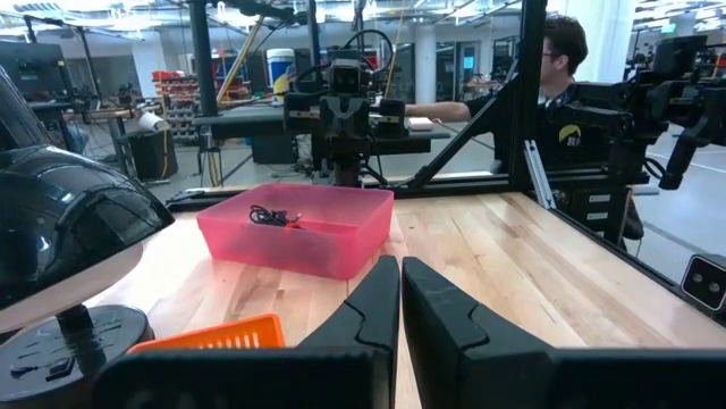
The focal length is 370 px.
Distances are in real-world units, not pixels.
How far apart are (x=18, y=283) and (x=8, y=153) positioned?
0.254 ft

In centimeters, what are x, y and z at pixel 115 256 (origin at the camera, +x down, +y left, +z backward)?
(3.0, 15.7, -22.8)

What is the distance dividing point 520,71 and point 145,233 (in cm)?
68.6

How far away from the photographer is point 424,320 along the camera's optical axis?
0.077 metres

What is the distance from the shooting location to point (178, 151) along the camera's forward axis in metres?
3.364

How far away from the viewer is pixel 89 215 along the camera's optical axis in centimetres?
22.2

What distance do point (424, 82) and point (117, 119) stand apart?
278.2 centimetres

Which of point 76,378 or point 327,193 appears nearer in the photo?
point 76,378

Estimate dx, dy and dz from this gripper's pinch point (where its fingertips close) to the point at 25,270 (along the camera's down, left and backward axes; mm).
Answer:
(15, 198, -91)

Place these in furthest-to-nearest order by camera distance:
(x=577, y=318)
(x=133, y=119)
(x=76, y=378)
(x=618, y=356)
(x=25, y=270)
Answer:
(x=133, y=119) > (x=577, y=318) > (x=76, y=378) > (x=25, y=270) > (x=618, y=356)

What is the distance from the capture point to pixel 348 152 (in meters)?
0.607

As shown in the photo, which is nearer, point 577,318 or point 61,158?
point 61,158

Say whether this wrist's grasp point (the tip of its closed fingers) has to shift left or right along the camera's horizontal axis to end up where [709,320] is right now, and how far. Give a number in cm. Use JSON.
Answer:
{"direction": "right", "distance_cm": 32.4}

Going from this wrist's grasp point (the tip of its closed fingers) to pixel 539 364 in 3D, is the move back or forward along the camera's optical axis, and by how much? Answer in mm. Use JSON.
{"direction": "back", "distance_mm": 72}

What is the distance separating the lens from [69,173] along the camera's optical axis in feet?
0.746

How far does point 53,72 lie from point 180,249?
12.528 ft

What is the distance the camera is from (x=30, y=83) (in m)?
3.068

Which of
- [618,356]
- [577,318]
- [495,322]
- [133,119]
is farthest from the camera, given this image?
[133,119]

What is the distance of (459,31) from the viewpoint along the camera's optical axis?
339.3cm

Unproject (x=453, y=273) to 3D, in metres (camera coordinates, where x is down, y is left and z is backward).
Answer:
(0.079, -0.106, -0.447)

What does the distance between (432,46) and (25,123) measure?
3.617 m

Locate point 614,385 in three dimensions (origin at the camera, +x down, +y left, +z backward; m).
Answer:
(0.017, -0.024, -0.036)

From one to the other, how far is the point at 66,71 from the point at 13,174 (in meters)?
4.081

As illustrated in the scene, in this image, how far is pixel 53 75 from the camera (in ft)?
10.462

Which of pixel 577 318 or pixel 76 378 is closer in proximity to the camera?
pixel 76 378

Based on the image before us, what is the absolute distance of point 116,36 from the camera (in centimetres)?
331.6

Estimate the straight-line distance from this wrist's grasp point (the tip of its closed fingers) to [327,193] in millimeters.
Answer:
493
